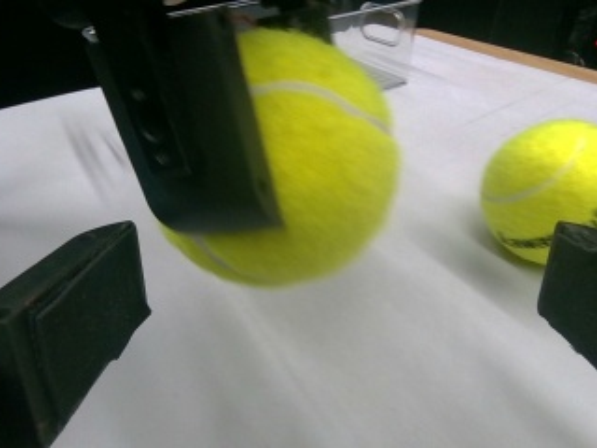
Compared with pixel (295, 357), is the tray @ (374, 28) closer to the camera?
Nope.
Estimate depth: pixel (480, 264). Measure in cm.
Roughly 19.6 cm.
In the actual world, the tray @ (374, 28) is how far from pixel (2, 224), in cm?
Roughly 30.8 cm.
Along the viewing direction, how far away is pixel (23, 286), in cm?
Roughly 6.3 cm.
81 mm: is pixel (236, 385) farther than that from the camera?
Yep.
